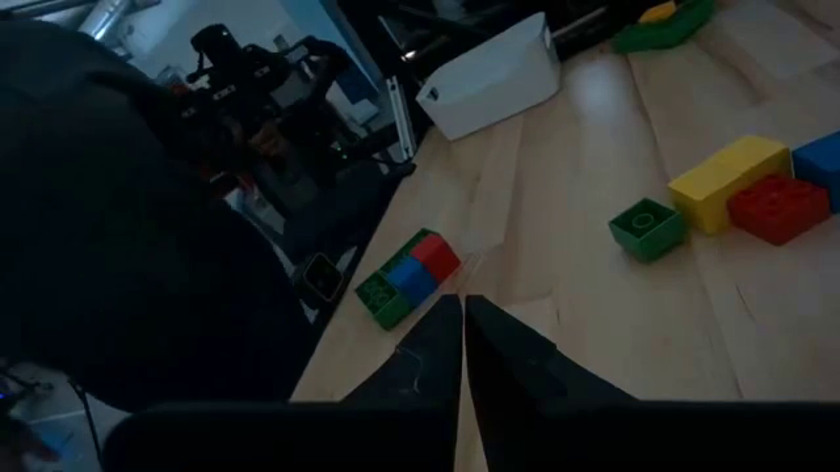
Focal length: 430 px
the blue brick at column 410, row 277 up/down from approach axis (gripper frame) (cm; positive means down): 10.8
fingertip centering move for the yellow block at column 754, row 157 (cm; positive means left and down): (-18.8, -1.1)
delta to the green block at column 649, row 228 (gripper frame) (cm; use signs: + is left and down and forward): (-13.2, 3.4, 15.9)
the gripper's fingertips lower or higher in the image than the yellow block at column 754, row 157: lower
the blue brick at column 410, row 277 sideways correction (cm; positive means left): 2.4
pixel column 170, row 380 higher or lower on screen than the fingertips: lower
